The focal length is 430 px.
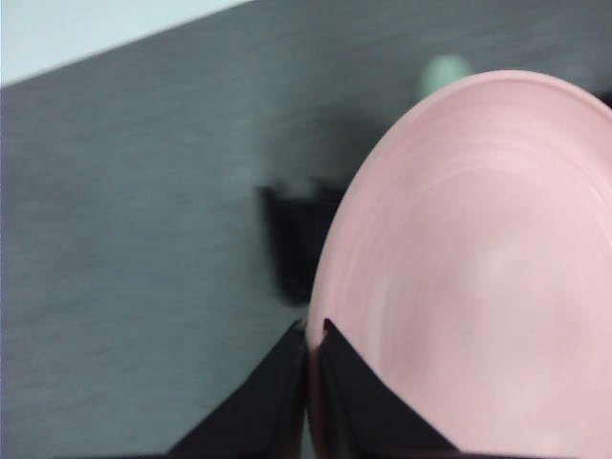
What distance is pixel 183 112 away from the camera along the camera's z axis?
600mm

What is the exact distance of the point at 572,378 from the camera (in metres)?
0.152

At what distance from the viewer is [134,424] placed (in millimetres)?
470

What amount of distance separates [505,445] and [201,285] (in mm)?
418

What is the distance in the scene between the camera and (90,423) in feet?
1.564

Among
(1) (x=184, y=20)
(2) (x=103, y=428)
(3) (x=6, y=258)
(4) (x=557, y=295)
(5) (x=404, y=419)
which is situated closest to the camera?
(5) (x=404, y=419)

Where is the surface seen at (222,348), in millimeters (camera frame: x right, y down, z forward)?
(-101, 132, 483)

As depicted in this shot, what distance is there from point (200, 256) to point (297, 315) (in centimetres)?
14.1

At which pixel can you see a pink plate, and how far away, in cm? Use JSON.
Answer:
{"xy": [478, 277], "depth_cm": 14.5}

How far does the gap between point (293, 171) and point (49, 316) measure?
1.127 ft

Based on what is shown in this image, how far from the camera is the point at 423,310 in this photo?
138mm

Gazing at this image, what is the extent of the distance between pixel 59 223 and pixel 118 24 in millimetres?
297

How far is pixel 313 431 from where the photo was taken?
10.5 cm

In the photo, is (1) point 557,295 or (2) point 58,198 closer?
(1) point 557,295

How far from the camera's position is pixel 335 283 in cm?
11.2

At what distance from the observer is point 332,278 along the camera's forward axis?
0.363 ft

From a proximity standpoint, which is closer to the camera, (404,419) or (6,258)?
(404,419)

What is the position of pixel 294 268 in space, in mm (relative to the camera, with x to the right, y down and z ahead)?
(-21, 42, 479)
